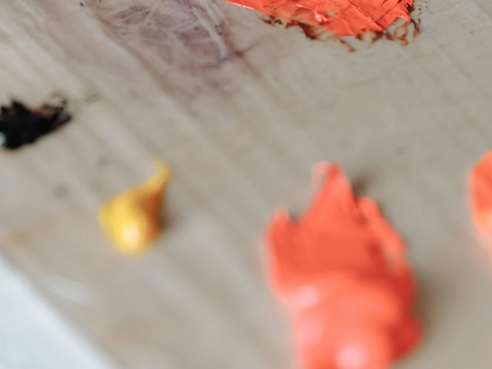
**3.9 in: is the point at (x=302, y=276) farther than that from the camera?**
Yes

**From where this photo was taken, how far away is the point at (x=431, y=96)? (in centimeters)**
The point at (x=431, y=96) sits about 25.8 cm away.

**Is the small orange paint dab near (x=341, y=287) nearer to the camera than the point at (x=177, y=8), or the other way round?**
Looks like the small orange paint dab near (x=341, y=287).

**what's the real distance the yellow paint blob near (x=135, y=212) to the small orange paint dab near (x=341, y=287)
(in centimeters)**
Close to 5.0 cm.

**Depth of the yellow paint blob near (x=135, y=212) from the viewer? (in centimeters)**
About 22.3 cm from the camera.

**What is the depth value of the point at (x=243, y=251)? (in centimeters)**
It's roughly 22.2 cm from the lens.

